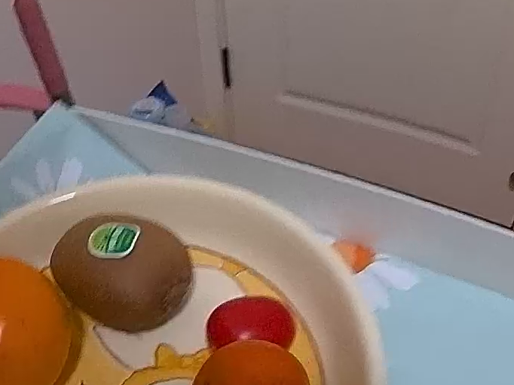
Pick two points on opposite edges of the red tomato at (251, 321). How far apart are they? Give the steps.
True size ≈ 3.4 cm
Endpoints: (206, 322), (294, 321)
Size in the image = √((294 - 206)² + (322 - 321)²) = 88 px
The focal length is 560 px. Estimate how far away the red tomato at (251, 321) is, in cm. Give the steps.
Distance = focal length × true size / size in the image = 560 × 3.4 / 88 = 21.6 cm
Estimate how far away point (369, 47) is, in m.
1.097
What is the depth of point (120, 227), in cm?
22.7
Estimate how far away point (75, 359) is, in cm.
23.1
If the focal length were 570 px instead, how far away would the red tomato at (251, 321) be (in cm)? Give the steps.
Distance = focal length × true size / size in the image = 570 × 3.4 / 88 = 22.0 cm
